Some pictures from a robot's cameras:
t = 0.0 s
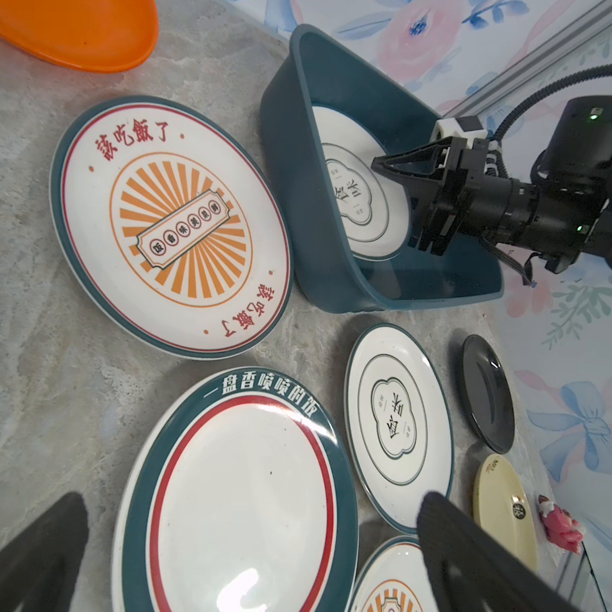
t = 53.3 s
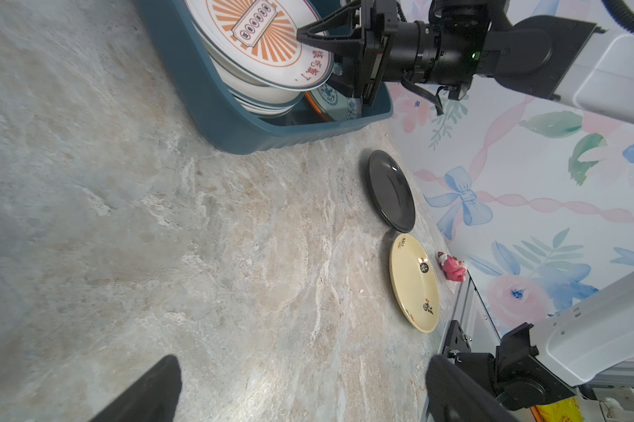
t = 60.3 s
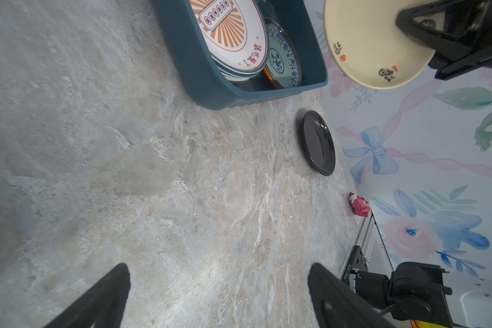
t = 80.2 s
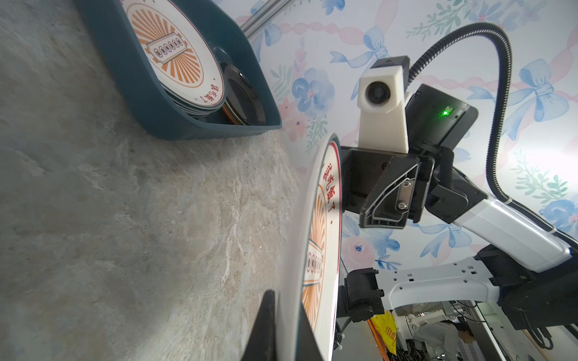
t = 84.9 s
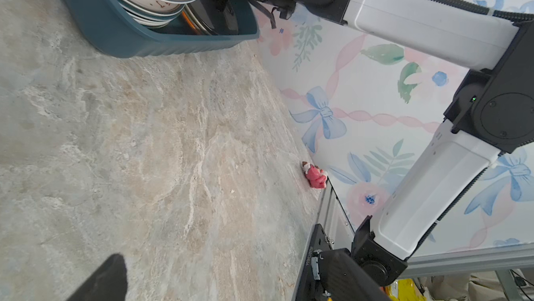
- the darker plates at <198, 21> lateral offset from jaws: Left: 5.1 centimeters
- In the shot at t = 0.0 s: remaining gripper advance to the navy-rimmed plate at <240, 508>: 8.4 centimeters
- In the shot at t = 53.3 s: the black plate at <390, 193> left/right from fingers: Right: 15.4 centimeters
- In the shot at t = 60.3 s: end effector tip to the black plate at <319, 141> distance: 44.6 centimeters
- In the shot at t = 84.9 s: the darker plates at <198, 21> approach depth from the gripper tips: 36.5 centimeters
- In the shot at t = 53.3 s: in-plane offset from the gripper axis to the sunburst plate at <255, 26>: Left: 5.5 centimeters, then up: 13.8 centimeters
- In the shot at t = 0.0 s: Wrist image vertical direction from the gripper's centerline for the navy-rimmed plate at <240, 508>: Down
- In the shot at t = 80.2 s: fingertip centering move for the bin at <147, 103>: Left: 14.7 centimeters, then up: 6.3 centimeters
